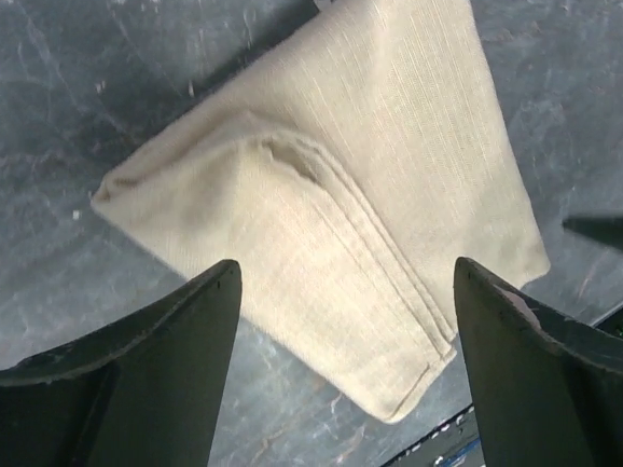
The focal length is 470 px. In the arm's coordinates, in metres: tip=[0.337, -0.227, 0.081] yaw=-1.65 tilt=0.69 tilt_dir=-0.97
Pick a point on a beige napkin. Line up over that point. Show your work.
Beige napkin: pixel (332, 176)
Going straight down, the gripper lands at: (269, 200)
Gap right in the picture ≈ 0.030 m
Gap up in the picture ≈ 0.004 m
Picture right, in the arm's axes = (cos(yaw), sin(yaw)) = (cos(-1.65), sin(-1.65)) = (-0.079, -0.997)
Picture up, in the arm's axes = (-sin(yaw), cos(yaw)) = (0.997, -0.079)
Move = gap right × picture right + gap up × picture up = 0.030 × (-0.079, -0.997) + 0.004 × (0.997, -0.079) = (0.002, -0.030) m
Target = tip + move = (0.337, -0.227) + (0.002, -0.030) = (0.339, -0.257) m
Distance to move = √(0.002² + (-0.030)²) = 0.030 m
Lined up before moving (within 0.02 m)? 0.030 ≥ 0.02, so no
